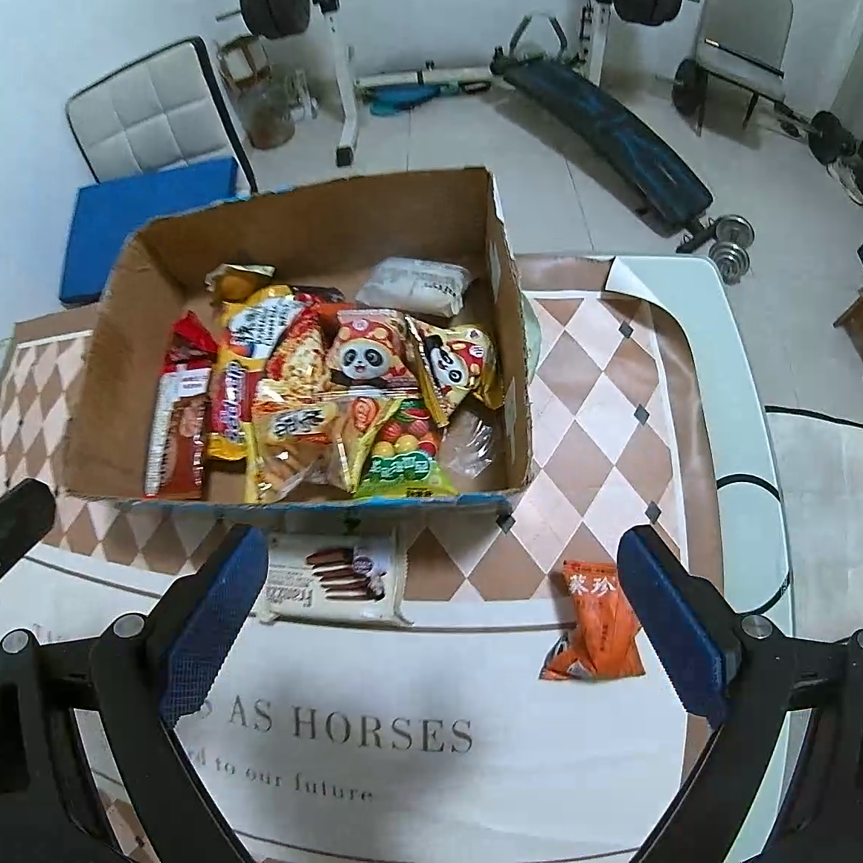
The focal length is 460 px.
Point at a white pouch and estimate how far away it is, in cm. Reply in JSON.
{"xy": [419, 283], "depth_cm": 37.9}
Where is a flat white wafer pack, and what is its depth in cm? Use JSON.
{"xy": [331, 577], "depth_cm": 32.4}
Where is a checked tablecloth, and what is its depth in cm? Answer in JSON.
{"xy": [600, 418], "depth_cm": 38.5}
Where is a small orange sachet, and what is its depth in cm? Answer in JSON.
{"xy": [597, 620], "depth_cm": 28.7}
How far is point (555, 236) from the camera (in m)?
1.478
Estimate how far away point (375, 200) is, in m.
0.373
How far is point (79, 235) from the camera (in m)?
0.803
